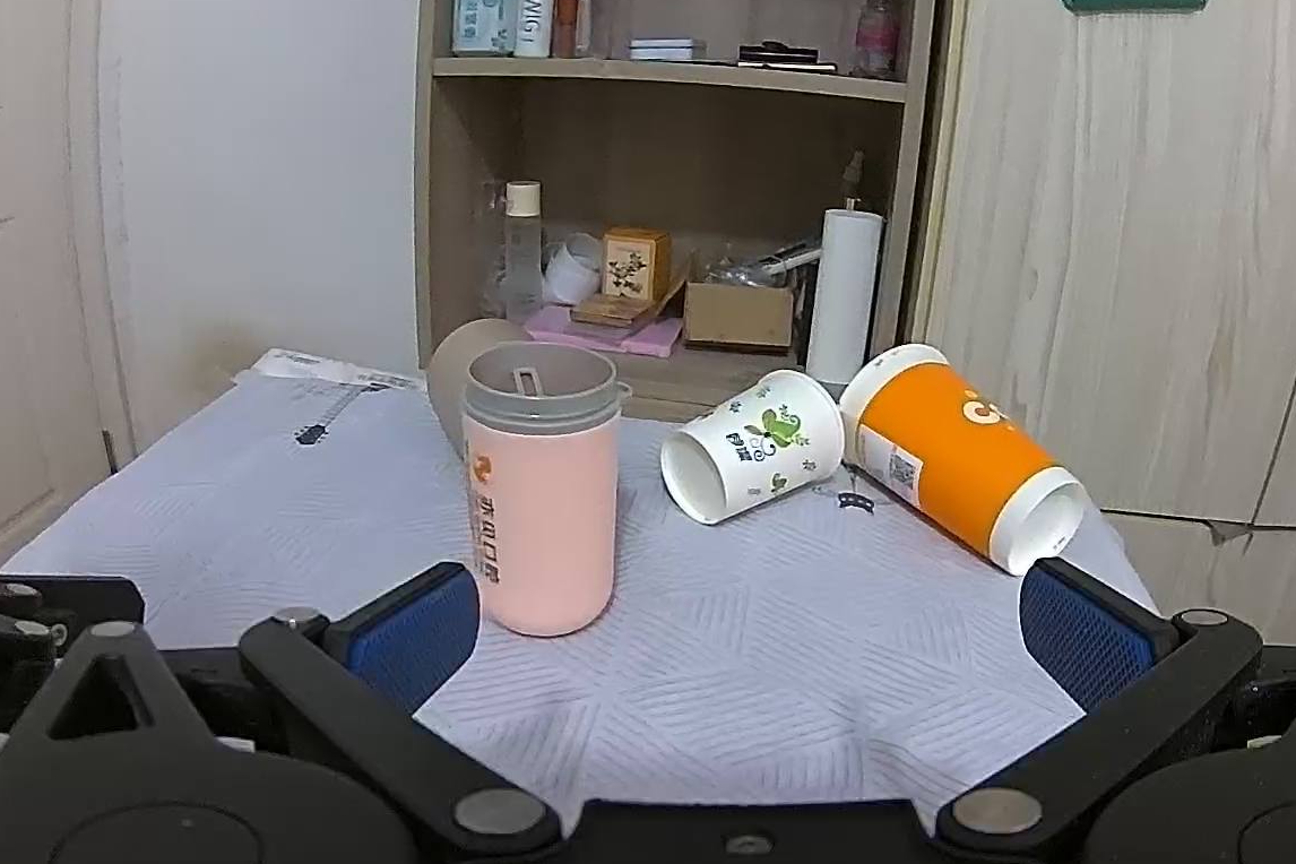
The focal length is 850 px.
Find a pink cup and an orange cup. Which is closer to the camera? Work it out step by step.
Pink cup: pixel (540, 500), depth: about 30.3 cm
Orange cup: pixel (967, 466), depth: about 42.1 cm
Depths: 30.3 < 42.1
Closer to the camera: pink cup
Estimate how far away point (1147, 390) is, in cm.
71.4
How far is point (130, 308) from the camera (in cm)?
126.0
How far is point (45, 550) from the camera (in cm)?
31.7
